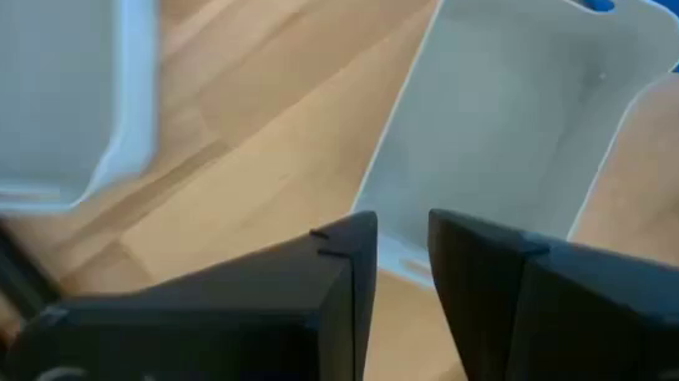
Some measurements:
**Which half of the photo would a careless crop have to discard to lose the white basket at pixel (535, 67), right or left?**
Right.

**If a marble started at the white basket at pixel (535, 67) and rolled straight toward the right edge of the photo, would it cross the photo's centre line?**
No.

